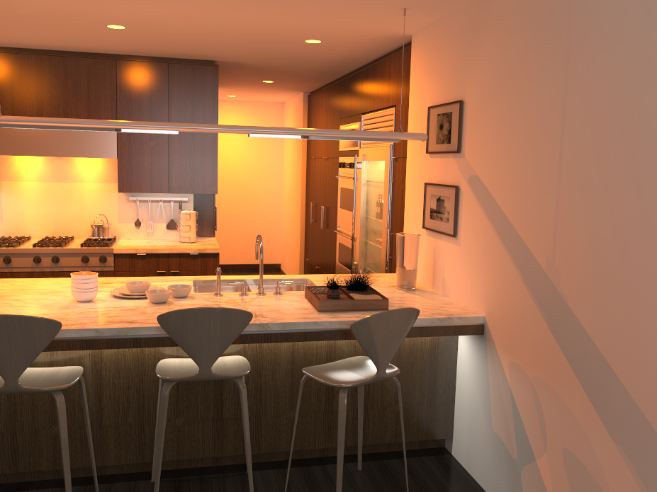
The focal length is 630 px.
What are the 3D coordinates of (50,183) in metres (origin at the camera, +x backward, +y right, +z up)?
(-5.80, -2.56, 0.58)

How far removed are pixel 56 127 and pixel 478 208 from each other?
226cm

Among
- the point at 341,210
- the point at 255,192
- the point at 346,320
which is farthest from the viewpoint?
the point at 255,192

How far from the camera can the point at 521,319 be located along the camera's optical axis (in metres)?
2.96

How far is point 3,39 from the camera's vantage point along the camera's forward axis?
4.96 m

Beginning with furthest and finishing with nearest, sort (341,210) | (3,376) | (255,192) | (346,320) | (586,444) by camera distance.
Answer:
(255,192) > (341,210) > (346,320) > (3,376) > (586,444)

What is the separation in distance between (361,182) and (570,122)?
314cm

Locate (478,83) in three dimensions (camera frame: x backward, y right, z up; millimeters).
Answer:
(-3377, 807, 880)

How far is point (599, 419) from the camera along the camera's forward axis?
7.90 feet

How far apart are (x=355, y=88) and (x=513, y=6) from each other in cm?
298

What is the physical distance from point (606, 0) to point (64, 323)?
8.79ft

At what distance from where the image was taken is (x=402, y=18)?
386cm

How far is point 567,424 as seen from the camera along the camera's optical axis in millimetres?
2613

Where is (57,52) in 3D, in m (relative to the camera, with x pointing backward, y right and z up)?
(-5.42, -2.34, 1.68)

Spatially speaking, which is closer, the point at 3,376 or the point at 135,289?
the point at 3,376

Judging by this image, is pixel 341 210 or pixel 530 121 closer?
pixel 530 121

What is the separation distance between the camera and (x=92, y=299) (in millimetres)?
3396

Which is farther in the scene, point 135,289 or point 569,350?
point 135,289

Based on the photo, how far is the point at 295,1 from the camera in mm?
3525

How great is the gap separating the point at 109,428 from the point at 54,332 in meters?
0.84

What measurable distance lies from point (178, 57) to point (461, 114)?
3.08m

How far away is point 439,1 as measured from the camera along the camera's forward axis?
3.42 meters

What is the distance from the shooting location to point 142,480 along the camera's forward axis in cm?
334
